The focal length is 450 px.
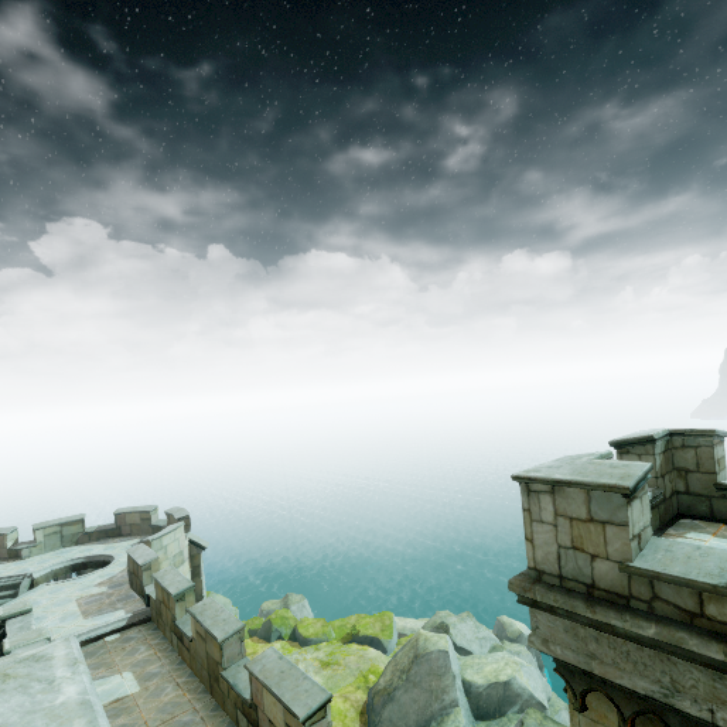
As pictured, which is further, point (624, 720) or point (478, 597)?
point (478, 597)

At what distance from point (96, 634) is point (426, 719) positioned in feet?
51.4

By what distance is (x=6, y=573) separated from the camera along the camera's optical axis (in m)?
21.7

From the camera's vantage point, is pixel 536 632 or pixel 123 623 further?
pixel 123 623

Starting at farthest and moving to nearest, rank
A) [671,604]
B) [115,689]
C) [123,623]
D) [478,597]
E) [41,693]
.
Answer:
[478,597], [123,623], [115,689], [671,604], [41,693]

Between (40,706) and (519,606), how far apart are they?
214 ft

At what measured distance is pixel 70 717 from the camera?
1254mm

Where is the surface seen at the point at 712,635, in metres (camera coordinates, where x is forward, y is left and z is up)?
(3.64, -3.04, -2.38)

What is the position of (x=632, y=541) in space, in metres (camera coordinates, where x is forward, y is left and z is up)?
(4.29, -2.71, -1.80)

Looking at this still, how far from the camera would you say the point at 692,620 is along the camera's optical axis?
151 inches

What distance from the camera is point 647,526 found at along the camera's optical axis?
453cm

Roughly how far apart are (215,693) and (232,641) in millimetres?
1581

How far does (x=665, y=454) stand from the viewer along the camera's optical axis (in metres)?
6.63

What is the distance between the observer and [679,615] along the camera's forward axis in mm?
3917

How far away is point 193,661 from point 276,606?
30.0 m

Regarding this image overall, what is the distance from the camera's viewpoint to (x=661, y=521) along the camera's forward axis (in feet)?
20.8

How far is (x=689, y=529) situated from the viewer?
20.2 feet

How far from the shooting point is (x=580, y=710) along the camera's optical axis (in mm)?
4812

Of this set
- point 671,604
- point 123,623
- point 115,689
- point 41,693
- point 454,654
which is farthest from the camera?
point 454,654

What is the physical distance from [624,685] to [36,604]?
2092cm

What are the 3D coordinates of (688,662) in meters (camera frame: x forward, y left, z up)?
(3.85, -2.99, -2.77)

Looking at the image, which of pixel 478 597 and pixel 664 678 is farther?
pixel 478 597

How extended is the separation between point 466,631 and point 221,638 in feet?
72.6
